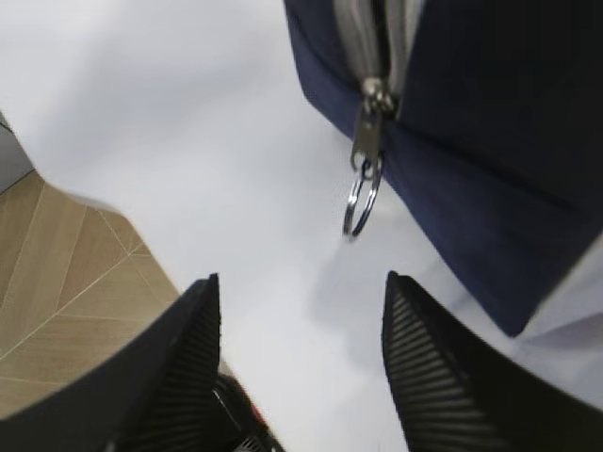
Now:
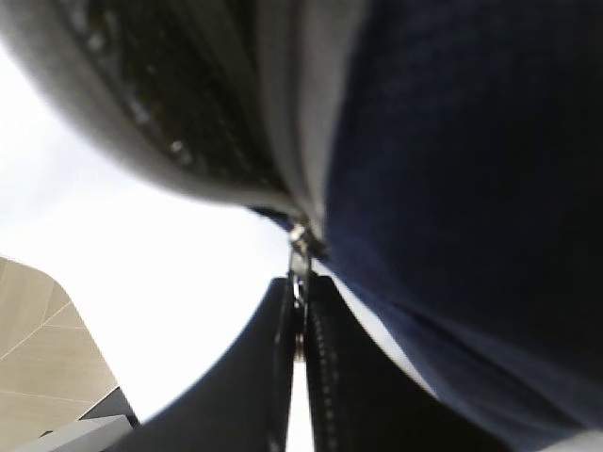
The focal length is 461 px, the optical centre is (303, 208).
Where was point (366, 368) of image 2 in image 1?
on the gripper
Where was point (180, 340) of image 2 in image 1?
[237, 258]
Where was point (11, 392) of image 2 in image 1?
[24, 380]
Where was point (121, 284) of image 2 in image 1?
[182, 214]
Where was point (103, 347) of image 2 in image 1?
[169, 266]
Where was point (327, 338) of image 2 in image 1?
on the gripper
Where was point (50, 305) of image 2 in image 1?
[63, 296]
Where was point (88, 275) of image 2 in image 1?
[152, 208]
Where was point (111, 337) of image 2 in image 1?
[176, 257]
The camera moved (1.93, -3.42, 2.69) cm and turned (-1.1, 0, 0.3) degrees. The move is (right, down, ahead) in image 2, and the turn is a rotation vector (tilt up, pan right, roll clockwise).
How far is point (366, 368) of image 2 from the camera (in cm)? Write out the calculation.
Match in image 1: it moves with the camera, so can't triangulate
Estimated depth ≈ 7.7 cm
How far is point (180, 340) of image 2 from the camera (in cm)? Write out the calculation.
Match in image 1: (237, 258)
Lens distortion: small
Without the rotation = (237, 258) rotated by (1.1, 0, -0.3) degrees = (237, 249)
Parallax in y = 249 - 340 = -91 px
Pixels from centre = 249 - 208 = 41 px
Depth = (focal length × move down - pixels from centre × move ahead) / parallax = (461 × (-3.42) - 41 × 2.69) / (-91) = (-1576.62 - 110.29) / (-91) = -1686.91 / (-91) = 18.5 cm
